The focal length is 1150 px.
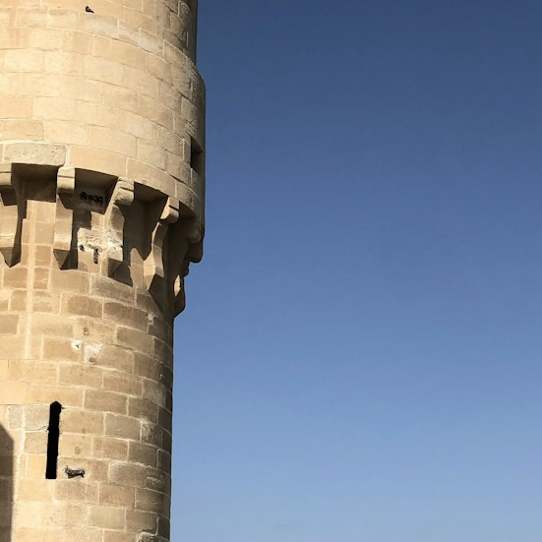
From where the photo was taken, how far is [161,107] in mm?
13135

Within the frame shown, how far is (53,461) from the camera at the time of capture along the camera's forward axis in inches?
460

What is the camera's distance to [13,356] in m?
11.8

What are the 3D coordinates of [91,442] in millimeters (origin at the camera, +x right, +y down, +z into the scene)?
(-1839, 1761, 11848)

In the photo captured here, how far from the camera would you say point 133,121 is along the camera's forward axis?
12732 mm

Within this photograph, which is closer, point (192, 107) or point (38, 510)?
point (38, 510)

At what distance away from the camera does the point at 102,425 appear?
39.3 feet

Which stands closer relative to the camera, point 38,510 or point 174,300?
point 38,510

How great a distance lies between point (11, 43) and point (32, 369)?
350 centimetres

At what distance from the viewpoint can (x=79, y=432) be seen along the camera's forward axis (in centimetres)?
1180

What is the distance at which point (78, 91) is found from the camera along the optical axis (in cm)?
1242

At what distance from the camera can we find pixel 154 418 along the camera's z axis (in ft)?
41.6

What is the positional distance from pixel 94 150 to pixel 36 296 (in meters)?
1.66

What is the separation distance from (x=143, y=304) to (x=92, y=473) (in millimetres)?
2020

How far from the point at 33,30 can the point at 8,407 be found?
4046 millimetres

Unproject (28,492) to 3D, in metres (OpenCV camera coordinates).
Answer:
(-2.41, 2.20, 11.46)

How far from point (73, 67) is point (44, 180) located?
128 cm

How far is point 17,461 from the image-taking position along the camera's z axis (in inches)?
455

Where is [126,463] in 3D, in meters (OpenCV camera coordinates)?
(-1.52, 2.02, 12.07)

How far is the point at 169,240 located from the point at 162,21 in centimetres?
254
